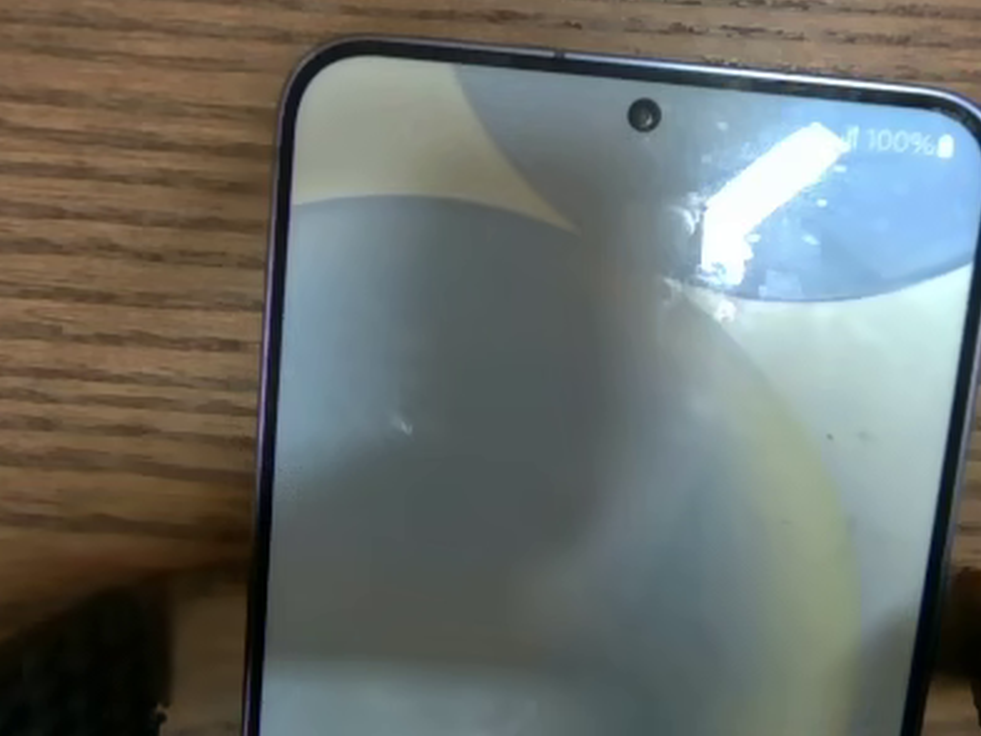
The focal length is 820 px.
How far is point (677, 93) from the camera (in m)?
0.09
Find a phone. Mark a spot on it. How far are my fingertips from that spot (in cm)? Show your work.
Where the fingertips would meet: at (536, 640), depth ≈ 9.5 cm
Phone: at (567, 702), depth ≈ 9.2 cm
Ahead = object depth - fingertip depth = 9.2 - 9.5 = -0.3 cm
Right of the fingertips ≈ 0.4 cm
Down from the fingertips ≈ 0.6 cm
Total distance = sqrt(ahead^2 + right^2 + down^2) = sqrt((-0.3)^2 + 0.4^2 + 0.6^2) = 0.8 cm
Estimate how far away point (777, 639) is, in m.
0.09
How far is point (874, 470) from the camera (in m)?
0.09
